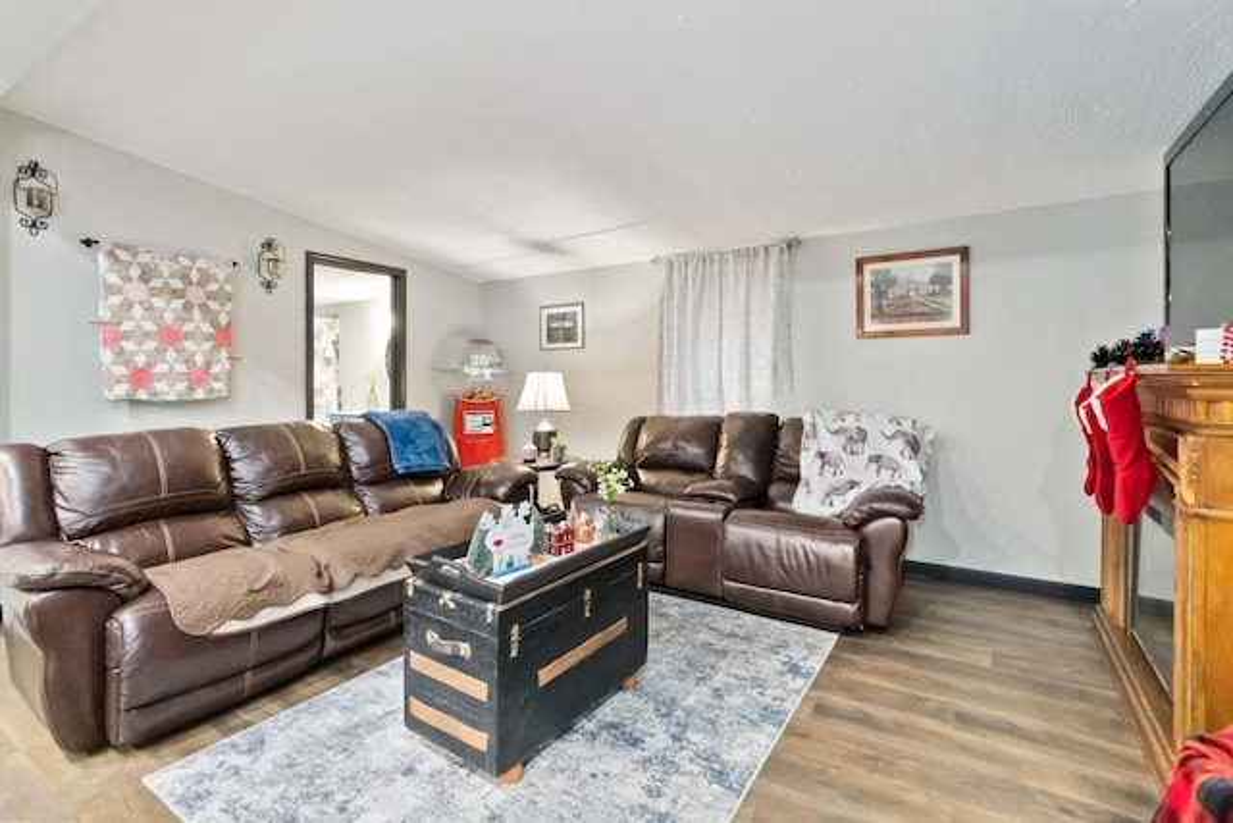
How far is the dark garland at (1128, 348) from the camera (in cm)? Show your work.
Edge pixels: (1089, 355), (1164, 346)
Real span ≈ 31.2 cm
Span in pixels = √((1164 - 1089)² + (355 - 346)²) = 76 px
Focal length ≈ 570 px
Depth = focal length × real span / span in pixels = 570 × 31.2 / 76 = 234.0 cm
